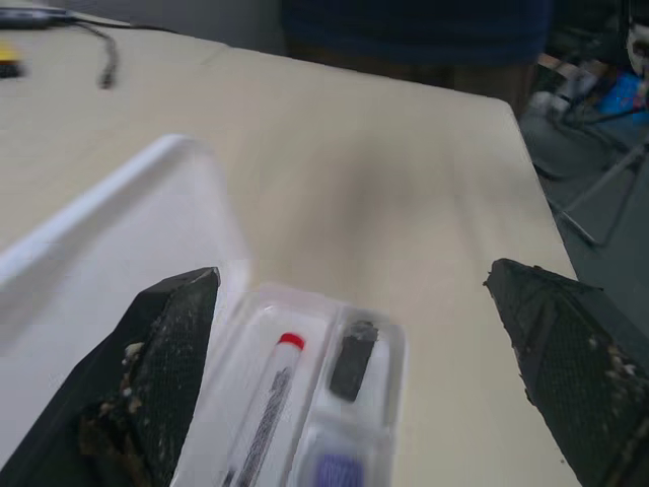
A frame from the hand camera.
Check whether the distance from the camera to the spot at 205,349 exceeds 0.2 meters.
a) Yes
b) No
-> b) No
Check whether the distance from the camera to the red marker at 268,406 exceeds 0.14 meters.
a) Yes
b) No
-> a) Yes
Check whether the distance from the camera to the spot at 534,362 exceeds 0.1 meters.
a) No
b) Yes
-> a) No
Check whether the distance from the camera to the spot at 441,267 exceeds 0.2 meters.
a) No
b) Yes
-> b) Yes
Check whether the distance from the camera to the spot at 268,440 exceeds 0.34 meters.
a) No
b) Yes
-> a) No
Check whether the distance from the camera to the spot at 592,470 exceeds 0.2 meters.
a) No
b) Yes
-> a) No
